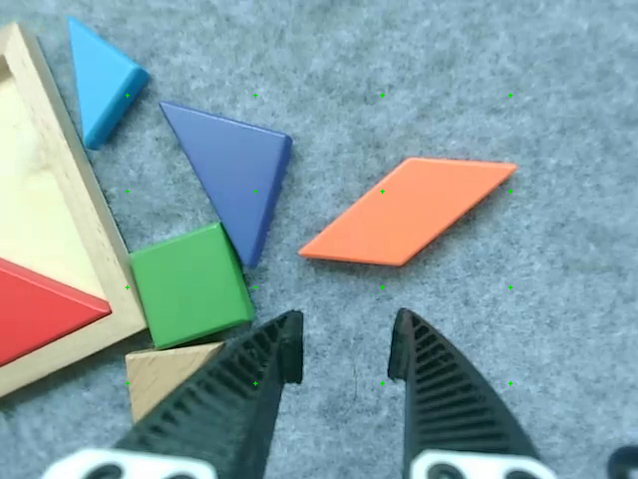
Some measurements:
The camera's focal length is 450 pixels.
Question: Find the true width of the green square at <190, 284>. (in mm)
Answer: 37 millimetres

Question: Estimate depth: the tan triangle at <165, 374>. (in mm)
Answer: 158 millimetres

